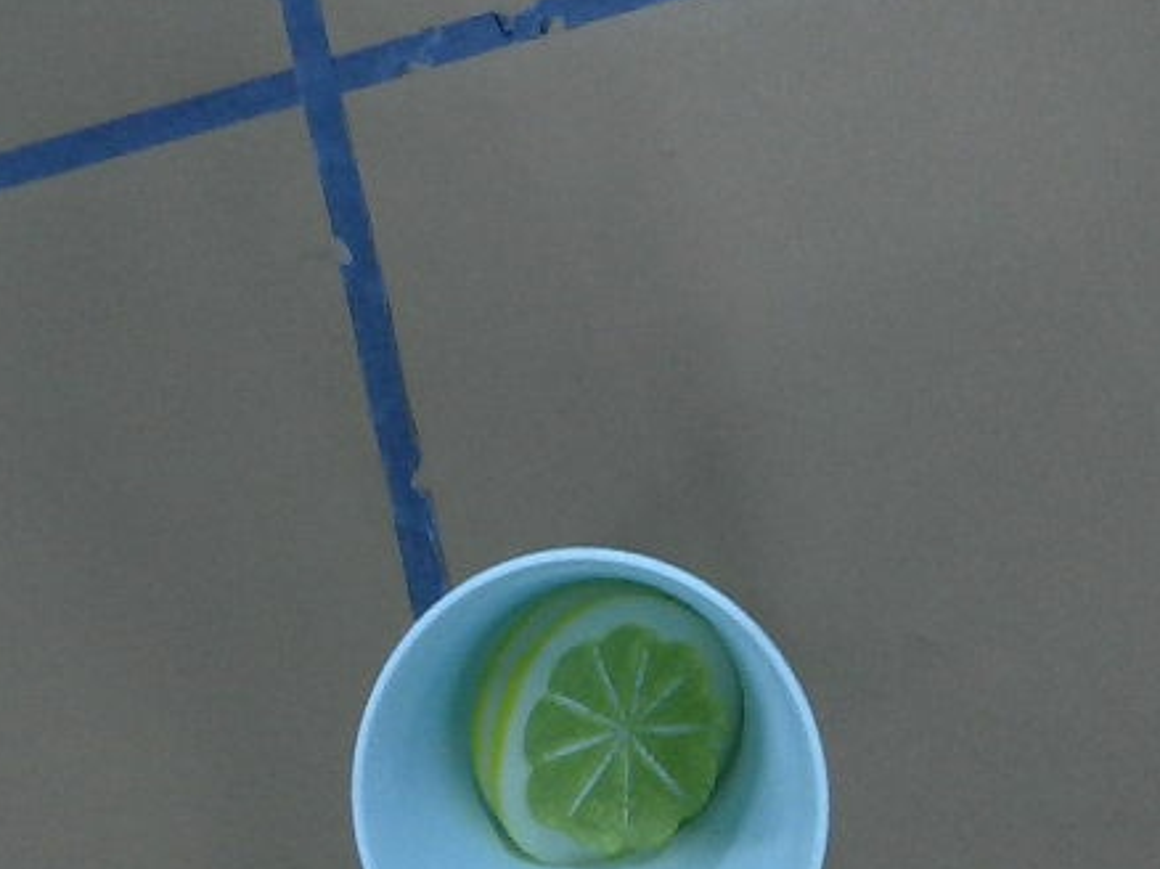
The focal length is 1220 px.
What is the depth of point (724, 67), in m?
0.306
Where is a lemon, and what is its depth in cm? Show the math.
Position in the image: (607, 711)
Edges: (606, 581), (606, 857)
Size in pixels = 857 - 581 = 276 px
Physical size ≈ 5.6 cm
Distance from the camera = focal length * physical size / size in pixels = 1220 * 5.6 / 276 = 24.8 cm
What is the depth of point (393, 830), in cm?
22.6
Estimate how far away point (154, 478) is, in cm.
31.1
